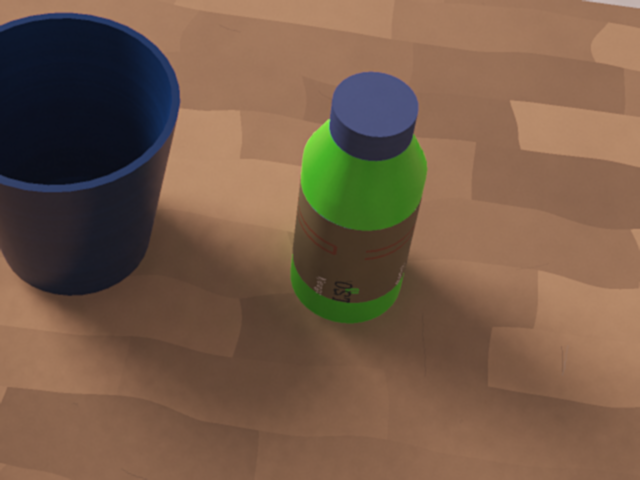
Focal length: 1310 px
Q1. At what distance from the camera does the bottle at (358, 200) appear, in inches? Answer in JSON.
A1. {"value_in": 18.1}

Q2. Compare the depth of the surface at (390, 131) and the cup at (79, 132); which is closer to the camera? Answer in JSON.
A2. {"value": "surface at (390, 131)"}

Q3. Estimate depth: the surface at (167, 436). (Unit: inches) Answer in JSON.
A3. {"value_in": 19.1}

Q4. What distance separates the surface at (229, 343) from the camera, in inches? Answer in JSON.
A4. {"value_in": 20.1}

